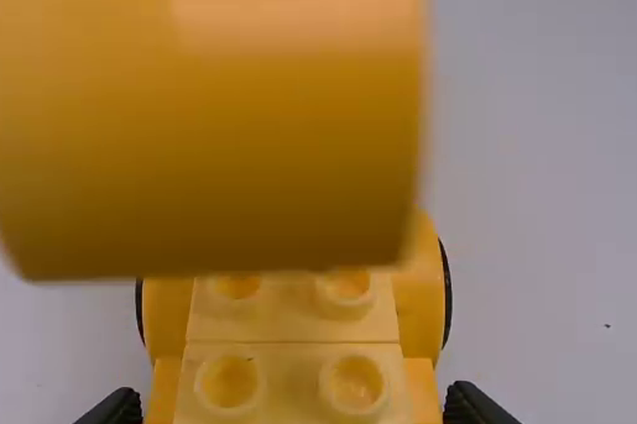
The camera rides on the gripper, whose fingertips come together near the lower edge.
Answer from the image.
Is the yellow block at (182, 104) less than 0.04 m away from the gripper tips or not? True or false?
false
